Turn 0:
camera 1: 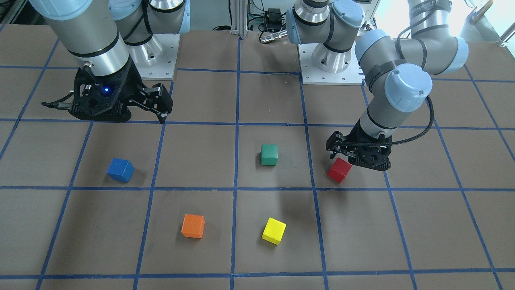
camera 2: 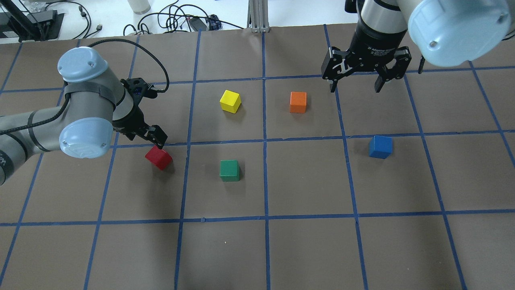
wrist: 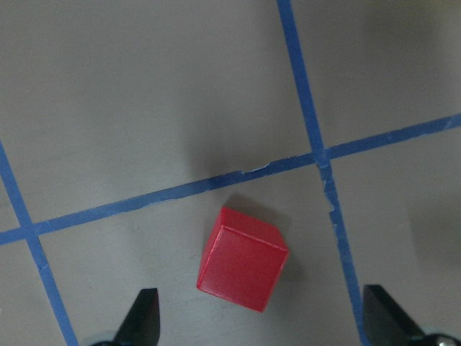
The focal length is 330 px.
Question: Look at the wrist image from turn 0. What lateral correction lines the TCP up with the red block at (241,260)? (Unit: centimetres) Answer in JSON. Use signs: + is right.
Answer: {"right_cm": -0.7}

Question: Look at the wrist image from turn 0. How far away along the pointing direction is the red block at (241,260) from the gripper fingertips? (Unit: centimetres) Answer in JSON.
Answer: {"estimate_cm": 5.7}

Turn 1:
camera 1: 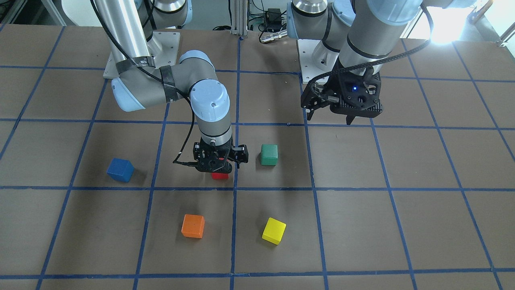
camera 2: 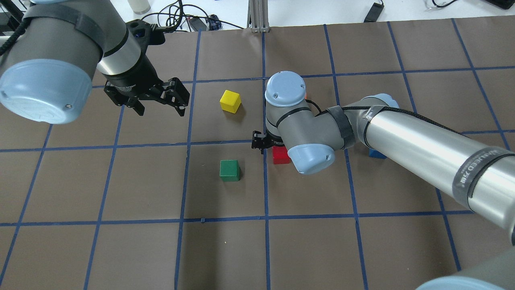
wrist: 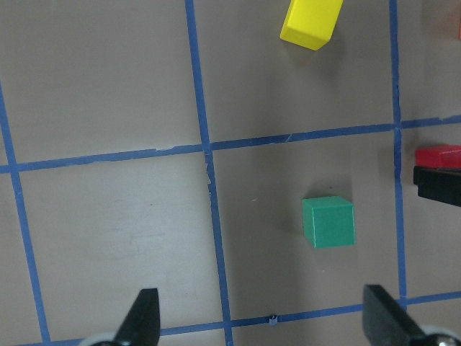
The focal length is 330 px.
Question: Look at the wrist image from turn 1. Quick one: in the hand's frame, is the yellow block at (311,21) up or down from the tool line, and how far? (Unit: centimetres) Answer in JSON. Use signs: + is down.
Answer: {"down_cm": -19.5}

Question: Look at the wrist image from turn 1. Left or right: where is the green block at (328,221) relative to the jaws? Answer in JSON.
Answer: {"estimate": "right"}

